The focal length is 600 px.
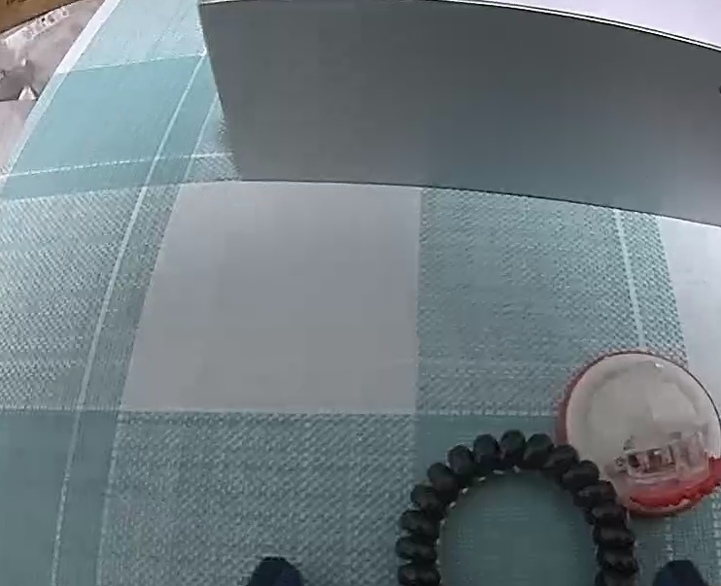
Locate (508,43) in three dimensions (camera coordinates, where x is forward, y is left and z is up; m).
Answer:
(0.127, -0.031, 0.059)

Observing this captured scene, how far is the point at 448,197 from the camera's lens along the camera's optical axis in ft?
0.557

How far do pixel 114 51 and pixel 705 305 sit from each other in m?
0.243

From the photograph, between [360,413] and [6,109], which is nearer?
[360,413]

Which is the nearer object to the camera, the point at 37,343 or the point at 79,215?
the point at 37,343

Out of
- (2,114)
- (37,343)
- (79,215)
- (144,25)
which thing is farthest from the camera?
(2,114)

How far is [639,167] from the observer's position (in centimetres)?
15.0

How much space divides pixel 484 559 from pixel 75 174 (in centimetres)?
17.5

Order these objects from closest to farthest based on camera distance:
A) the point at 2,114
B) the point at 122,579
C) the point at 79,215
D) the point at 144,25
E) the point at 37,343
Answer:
the point at 122,579
the point at 37,343
the point at 79,215
the point at 144,25
the point at 2,114

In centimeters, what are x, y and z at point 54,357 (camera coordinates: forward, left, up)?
(14.9, 8.5, -1.3)

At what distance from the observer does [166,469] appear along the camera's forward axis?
5.13 inches

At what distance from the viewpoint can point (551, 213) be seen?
0.165 meters

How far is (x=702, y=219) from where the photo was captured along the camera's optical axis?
16.1 centimetres

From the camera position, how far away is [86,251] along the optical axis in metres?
0.168

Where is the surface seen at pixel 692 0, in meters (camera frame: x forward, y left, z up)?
(0.186, -0.117, 0.121)

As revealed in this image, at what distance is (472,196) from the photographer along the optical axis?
170 mm

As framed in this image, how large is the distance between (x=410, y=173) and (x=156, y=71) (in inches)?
4.71

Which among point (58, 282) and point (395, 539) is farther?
point (58, 282)

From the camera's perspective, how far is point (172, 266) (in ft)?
0.533

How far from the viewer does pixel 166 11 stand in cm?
24.4

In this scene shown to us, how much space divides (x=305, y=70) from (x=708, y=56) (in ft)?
0.313

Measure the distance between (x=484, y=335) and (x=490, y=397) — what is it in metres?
0.017
